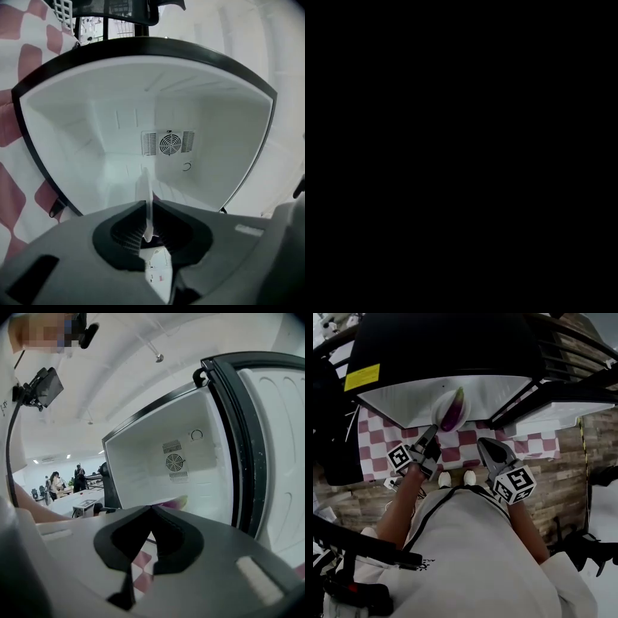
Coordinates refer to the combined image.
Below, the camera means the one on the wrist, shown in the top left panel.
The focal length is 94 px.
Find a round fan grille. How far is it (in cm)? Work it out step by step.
Position in the image: (168, 144)
Edges: (162, 152), (178, 136)
Span in the image = √((178 − 162)² + (152 − 136)²) = 23 px
Physical span ≈ 8.7 cm
Distance from the camera = focal length × physical span / span in the image = 94 × 8.7 / 23 = 35.6 cm
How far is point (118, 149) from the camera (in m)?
0.347
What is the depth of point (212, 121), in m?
0.264
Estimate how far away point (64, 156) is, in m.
0.155
